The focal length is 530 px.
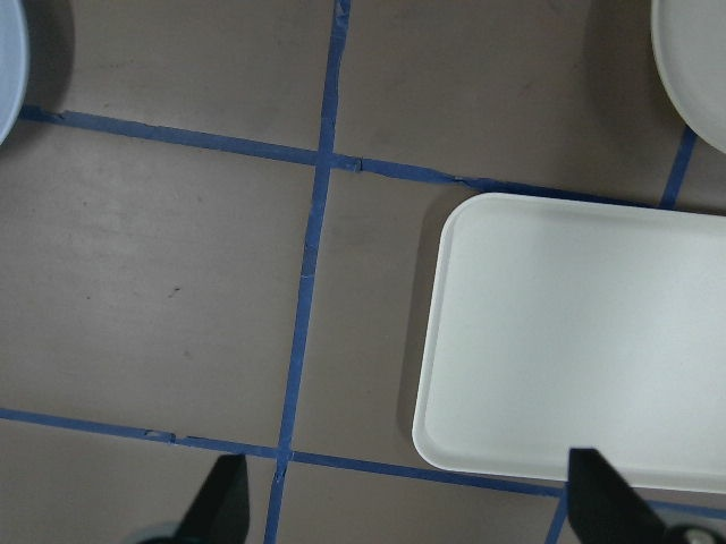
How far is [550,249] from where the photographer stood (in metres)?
0.37

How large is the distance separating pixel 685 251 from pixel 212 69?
345 mm

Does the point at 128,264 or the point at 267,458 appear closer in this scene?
the point at 128,264

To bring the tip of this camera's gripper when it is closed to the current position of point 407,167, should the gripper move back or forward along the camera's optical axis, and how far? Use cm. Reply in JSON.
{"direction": "forward", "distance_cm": 19.6}

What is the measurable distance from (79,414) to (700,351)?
1.576 ft

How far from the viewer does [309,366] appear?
0.40m

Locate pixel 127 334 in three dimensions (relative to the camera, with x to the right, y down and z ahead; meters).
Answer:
(-0.179, 0.047, 0.396)

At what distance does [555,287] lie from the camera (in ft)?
1.24

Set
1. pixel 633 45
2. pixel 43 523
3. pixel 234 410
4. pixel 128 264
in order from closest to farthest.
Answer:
pixel 633 45 → pixel 128 264 → pixel 234 410 → pixel 43 523

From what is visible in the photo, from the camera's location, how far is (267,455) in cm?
42.6

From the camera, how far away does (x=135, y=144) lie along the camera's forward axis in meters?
0.35

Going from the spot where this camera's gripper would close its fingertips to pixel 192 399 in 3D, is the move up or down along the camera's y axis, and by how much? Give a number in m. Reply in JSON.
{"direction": "down", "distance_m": 0.042}

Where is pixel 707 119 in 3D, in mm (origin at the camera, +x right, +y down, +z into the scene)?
(214, -96, 328)

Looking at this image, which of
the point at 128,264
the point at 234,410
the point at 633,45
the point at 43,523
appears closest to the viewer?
the point at 633,45

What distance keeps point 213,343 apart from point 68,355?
0.11 metres

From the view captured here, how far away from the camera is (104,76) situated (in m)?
0.34

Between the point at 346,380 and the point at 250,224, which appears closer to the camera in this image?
the point at 250,224

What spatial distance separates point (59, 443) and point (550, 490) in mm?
402

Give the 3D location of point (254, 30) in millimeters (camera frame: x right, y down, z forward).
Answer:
(-70, -153, 332)

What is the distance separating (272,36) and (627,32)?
0.22 metres

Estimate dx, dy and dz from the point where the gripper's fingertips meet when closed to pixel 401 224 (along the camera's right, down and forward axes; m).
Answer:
(0.013, -0.091, 0.208)

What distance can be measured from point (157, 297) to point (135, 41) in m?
0.17

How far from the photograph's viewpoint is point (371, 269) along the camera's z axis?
1.241 feet

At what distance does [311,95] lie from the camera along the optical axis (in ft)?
1.13

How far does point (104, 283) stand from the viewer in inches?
15.13

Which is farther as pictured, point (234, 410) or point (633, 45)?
point (234, 410)

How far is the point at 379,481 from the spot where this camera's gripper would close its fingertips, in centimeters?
29.5
